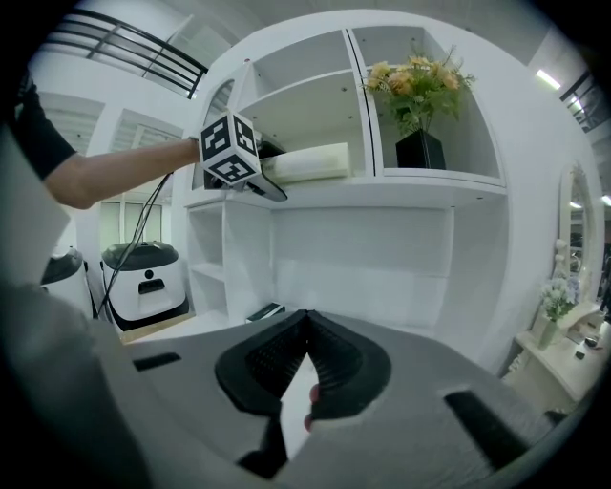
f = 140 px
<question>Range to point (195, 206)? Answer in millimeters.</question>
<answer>477 mm, roughly.</answer>
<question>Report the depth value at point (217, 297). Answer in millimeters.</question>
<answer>It's about 631 mm away.</answer>
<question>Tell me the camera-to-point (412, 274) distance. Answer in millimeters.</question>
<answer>I'd say 426 mm.</answer>
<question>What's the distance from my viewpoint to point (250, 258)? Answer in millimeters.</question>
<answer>Point (250, 258) sits about 508 mm away.</answer>
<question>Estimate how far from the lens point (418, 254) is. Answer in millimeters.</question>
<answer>It's 415 mm away.</answer>
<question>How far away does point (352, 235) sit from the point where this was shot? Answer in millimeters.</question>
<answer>Maybe 502 mm.</answer>
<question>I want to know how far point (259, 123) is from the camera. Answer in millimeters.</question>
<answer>Looks like 445 mm.</answer>
